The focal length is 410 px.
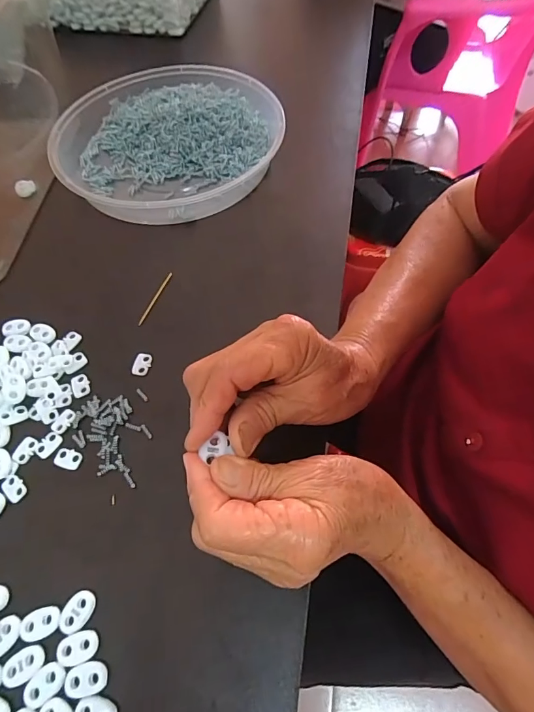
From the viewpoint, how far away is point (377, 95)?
1055 millimetres

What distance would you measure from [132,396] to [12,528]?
0.370 ft

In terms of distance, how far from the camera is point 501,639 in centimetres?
23.1

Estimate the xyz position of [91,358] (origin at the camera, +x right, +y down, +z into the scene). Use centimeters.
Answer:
(-14.1, 0.2, 33.3)

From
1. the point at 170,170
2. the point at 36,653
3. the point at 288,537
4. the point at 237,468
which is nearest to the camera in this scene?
the point at 288,537

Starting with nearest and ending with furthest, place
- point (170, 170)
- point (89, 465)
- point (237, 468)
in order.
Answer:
point (237, 468) → point (89, 465) → point (170, 170)

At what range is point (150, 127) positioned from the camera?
44.4 centimetres

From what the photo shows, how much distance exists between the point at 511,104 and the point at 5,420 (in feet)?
4.758

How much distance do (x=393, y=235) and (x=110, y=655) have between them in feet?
2.408

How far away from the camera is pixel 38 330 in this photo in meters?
0.343

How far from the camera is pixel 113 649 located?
23.6 cm

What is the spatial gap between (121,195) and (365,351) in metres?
0.318

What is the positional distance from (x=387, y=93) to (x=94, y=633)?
1238 millimetres

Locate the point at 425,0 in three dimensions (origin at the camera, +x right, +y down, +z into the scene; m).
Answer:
(0.337, -0.753, 0.878)

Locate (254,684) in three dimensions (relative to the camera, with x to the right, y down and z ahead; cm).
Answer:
(-0.7, 17.7, 22.3)

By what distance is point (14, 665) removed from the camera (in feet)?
0.759

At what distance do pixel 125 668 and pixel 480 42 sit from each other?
1.664 metres

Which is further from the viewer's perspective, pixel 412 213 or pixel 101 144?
pixel 412 213

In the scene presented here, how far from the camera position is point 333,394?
231 mm

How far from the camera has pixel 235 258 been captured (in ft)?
1.252

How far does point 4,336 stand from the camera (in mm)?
345

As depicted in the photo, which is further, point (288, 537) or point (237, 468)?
point (237, 468)
